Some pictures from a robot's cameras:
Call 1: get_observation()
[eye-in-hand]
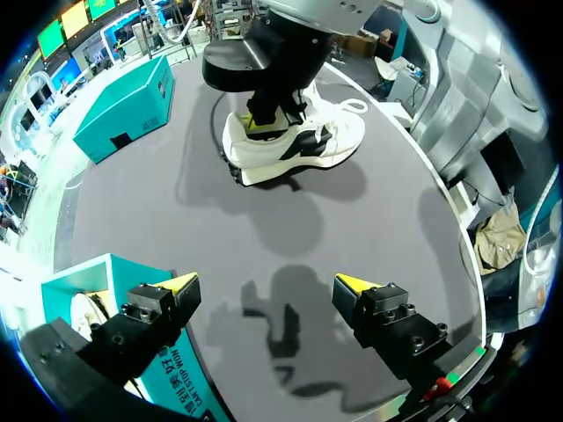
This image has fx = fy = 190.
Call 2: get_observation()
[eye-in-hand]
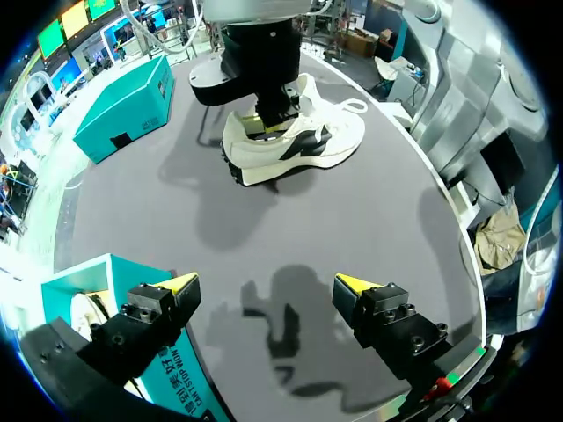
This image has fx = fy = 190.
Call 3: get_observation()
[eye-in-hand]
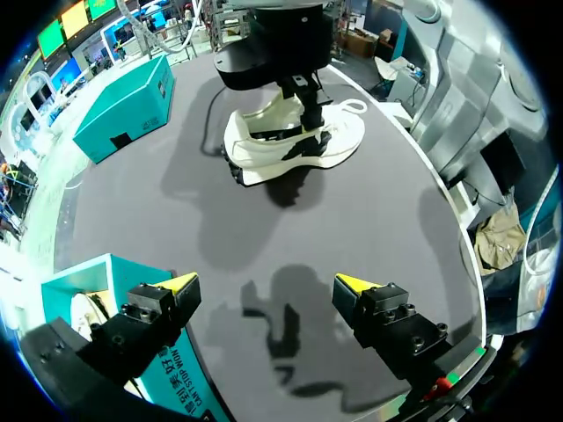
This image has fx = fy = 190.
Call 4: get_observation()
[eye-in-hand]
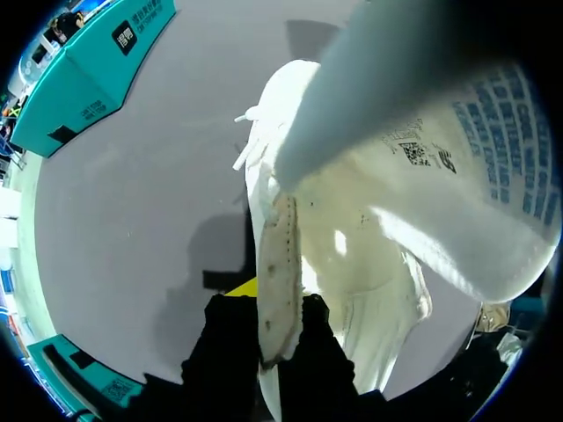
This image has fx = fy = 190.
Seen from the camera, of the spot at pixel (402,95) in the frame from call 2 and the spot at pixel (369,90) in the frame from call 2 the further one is the spot at pixel (369,90) in the frame from call 2.
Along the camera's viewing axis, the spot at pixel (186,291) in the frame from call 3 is 0.08 m out.
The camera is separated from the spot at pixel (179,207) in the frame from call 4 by 0.15 m.
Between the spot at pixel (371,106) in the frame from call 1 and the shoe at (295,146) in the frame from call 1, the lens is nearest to the shoe at (295,146) in the frame from call 1.
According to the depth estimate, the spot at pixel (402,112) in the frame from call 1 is 0.81 m from the camera.
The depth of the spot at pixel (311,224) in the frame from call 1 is 0.30 m.
